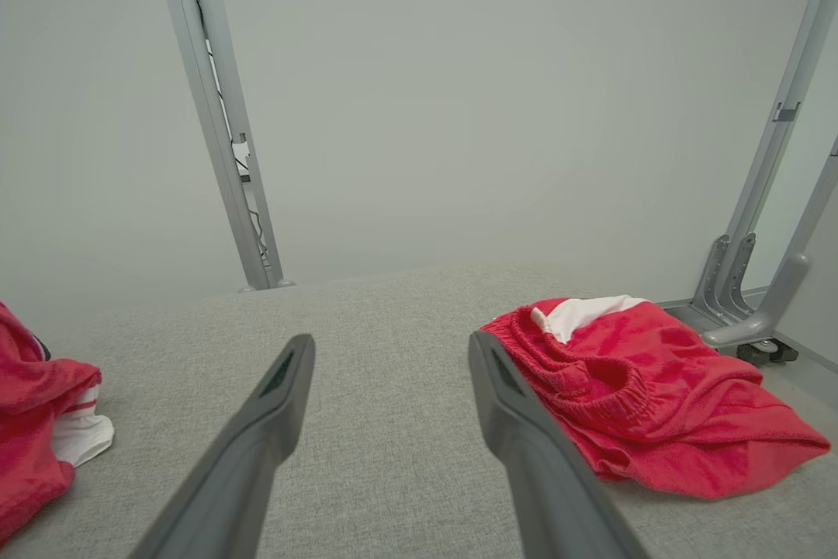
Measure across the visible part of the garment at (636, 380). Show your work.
Real size: about 15.8 cm
Edge pixels: (557, 299), (746, 492)
Apparent size = sqrt((746 - 557)^2 + (492 - 299)^2) = 270 px
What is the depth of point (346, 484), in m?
0.205
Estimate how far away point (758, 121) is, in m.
0.693
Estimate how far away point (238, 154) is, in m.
0.623
